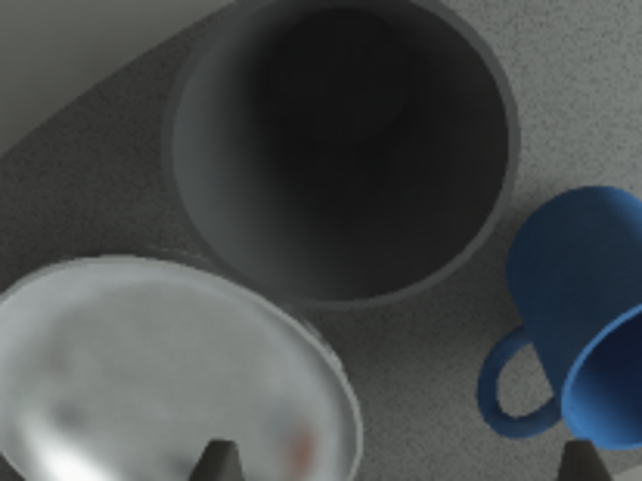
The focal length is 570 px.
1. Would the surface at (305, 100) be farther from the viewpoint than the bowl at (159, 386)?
No
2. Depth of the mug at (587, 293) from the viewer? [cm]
The mug at (587, 293) has a depth from the camera of 18.9 centimeters.
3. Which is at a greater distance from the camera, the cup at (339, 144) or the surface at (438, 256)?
Between the cup at (339, 144) and the surface at (438, 256), the greater distance from the camera belongs to the cup at (339, 144).
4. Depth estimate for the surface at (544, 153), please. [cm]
The camera depth at the surface at (544, 153) is 23.5 centimeters.
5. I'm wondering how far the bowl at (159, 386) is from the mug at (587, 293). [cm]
From the mug at (587, 293) to the bowl at (159, 386) it is 22.5 centimeters.
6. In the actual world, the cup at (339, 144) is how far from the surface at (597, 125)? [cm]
A straight line from the cup at (339, 144) to the surface at (597, 125) would be 11.3 centimeters long.
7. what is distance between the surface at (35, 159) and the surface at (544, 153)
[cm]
A string stretched from the surface at (35, 159) to the surface at (544, 153) would measure 22.8 centimeters.
